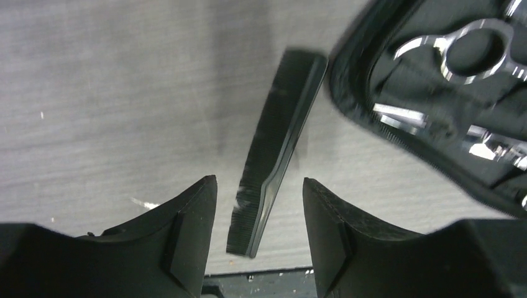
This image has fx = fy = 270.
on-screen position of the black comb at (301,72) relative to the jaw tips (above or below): Above.
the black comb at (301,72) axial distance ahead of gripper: 2.5 centimetres.
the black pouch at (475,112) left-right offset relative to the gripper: Right 10.5 centimetres.
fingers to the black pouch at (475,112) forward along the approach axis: 1.4 centimetres.
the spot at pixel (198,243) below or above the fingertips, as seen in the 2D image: Below.
